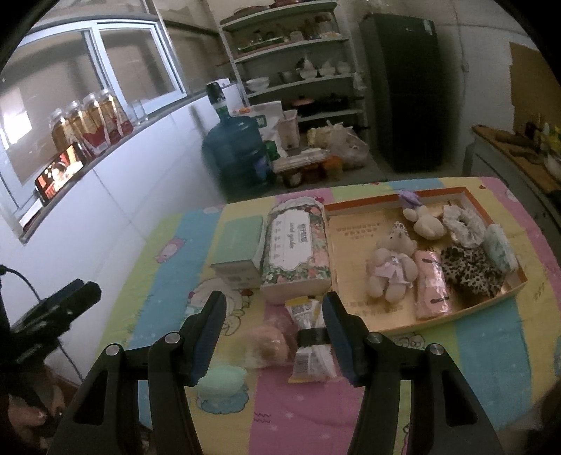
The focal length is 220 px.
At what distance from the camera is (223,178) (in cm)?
102.2

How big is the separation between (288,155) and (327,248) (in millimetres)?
1135

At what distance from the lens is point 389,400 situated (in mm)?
44

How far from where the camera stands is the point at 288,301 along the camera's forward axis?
10.32 inches

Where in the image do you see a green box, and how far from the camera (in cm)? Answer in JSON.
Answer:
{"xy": [240, 246], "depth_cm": 29.1}

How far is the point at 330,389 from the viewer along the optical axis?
19.0cm

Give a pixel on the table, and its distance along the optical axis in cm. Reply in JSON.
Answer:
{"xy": [164, 245], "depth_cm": 47.8}

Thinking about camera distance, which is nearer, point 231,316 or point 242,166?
point 231,316

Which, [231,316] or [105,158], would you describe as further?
[105,158]

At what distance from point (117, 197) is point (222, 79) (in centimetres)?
126.0

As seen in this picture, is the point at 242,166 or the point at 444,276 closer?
the point at 444,276

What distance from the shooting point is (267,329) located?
227mm

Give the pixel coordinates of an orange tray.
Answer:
(396, 205)

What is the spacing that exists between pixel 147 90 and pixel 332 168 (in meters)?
1.006

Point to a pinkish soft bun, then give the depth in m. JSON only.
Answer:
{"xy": [268, 345], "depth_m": 0.214}

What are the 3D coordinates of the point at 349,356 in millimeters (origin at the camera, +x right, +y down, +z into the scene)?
(28, 44, 70)

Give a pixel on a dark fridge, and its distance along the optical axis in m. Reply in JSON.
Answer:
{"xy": [403, 88], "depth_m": 1.142}

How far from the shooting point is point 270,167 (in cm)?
100.2

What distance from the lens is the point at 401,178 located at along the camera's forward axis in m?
1.619

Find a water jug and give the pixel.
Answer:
[238,158]

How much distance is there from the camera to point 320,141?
109.8cm

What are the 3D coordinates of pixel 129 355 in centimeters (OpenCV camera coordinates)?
(-5.9, 4.7, 6.4)

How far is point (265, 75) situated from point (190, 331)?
2.189m
